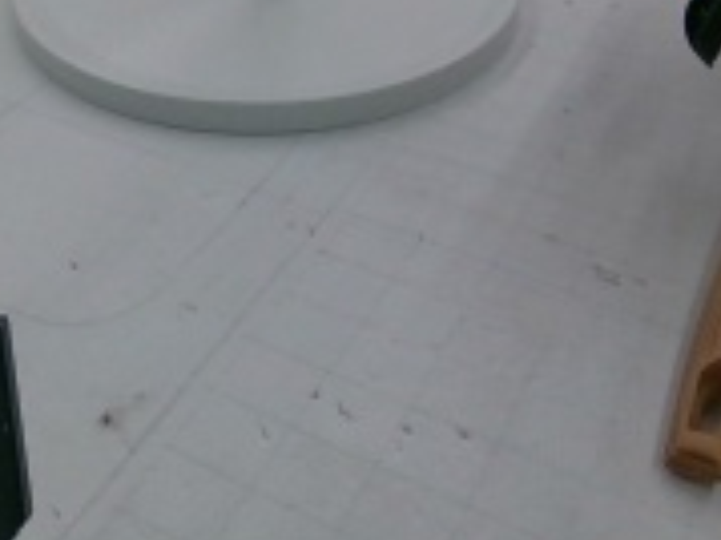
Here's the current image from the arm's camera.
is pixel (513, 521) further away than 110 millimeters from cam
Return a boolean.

true

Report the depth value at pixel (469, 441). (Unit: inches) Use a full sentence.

Pixel (469, 441) appears at a camera distance of 8.6 inches.

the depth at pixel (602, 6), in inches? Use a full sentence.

Pixel (602, 6) is at a depth of 14.9 inches.

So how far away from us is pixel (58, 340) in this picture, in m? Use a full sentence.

From where the picture was taken, pixel (58, 340) is about 0.236 meters away.

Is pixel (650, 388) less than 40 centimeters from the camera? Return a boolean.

true

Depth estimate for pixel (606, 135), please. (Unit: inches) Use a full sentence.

In this image, the depth of pixel (606, 135) is roughly 12.3 inches.

